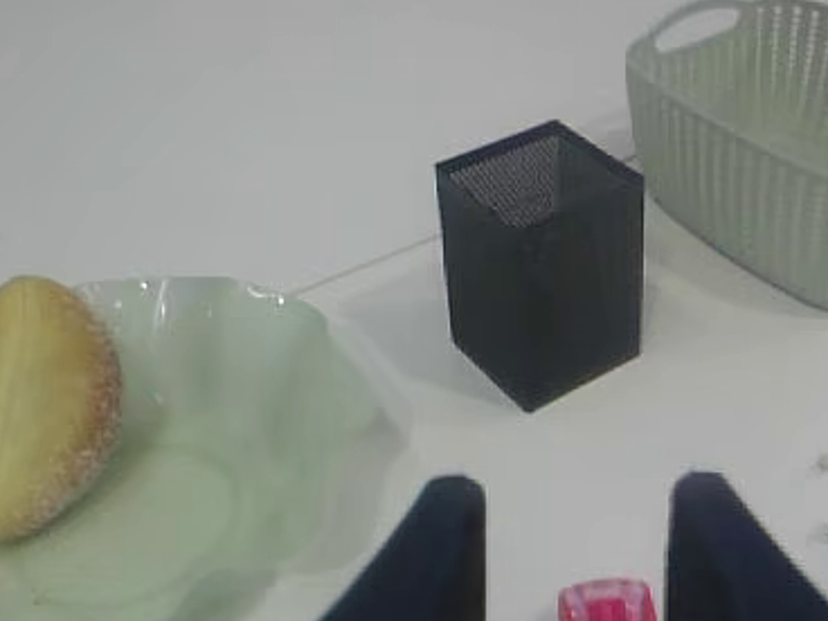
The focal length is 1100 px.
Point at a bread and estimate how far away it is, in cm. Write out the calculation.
Position in the image: (37, 428)
Edges: (14, 539), (63, 287)
Size in the image = √((63 - 14)² + (539 - 287)²) = 257 px
Physical size ≈ 10.8 cm
Distance = focal length · physical size / size in the image = 1100 · 10.8 / 257 = 46.2 cm
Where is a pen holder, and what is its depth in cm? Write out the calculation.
Position in the image: (536, 331)
Edges: (534, 128), (558, 395)
Size in the image = √((558 - 534)² + (395 - 128)²) = 268 px
Physical size ≈ 13.1 cm
Distance = focal length · physical size / size in the image = 1100 · 13.1 / 268 = 53.8 cm
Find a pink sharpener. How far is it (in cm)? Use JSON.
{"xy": [606, 615], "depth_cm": 41.9}
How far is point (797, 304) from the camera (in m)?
0.594
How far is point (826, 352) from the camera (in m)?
0.562
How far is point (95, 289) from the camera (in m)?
0.523
